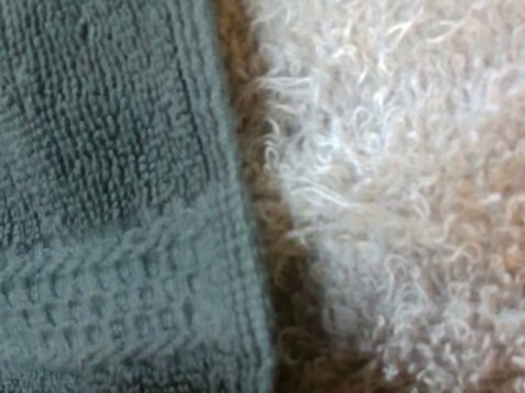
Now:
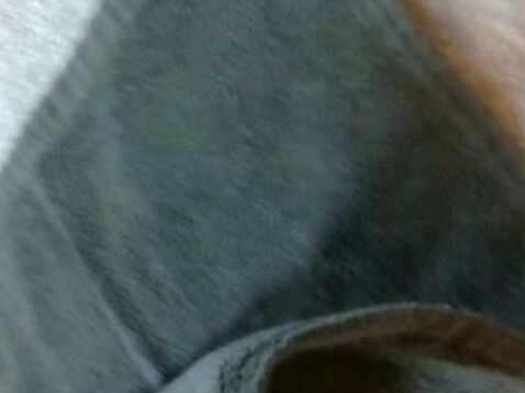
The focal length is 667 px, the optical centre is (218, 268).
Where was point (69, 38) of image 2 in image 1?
out of view
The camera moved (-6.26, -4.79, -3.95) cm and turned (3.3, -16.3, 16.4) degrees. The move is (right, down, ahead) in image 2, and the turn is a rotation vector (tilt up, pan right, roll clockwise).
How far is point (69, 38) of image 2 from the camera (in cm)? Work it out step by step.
Match in image 1: out of view, so can't triangulate
Depth by eye ~ 23.5 cm
